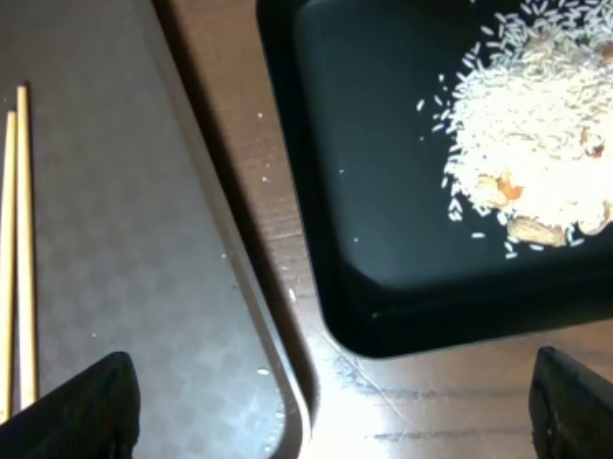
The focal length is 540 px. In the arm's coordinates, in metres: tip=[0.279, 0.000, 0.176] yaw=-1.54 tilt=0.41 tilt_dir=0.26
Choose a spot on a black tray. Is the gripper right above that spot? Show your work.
Black tray: at (379, 2)
Where the gripper would land: (361, 258)
Gap right in the image ≈ 0.008 m
Gap up in the image ≈ 0.131 m
Image right, in the arm's axes = (cos(yaw), sin(yaw)) = (cos(-1.54), sin(-1.54)) = (0.031, -1.000)
Image up, in the arm's axes = (-sin(yaw), cos(yaw)) = (1.000, 0.031)
Move = gap right × image right + gap up × image up = 0.008 × (0.031, -1.000) + 0.131 × (1.000, 0.031) = (0.131, -0.004) m
New position = tip + move = (0.279, 0.000) + (0.131, -0.004) = (0.410, -0.004) m
Distance to move = √(0.131² + (-0.004)²) = 0.131 m
Lined up (within 0.02 m)? 0.131 ≥ 0.02, so no
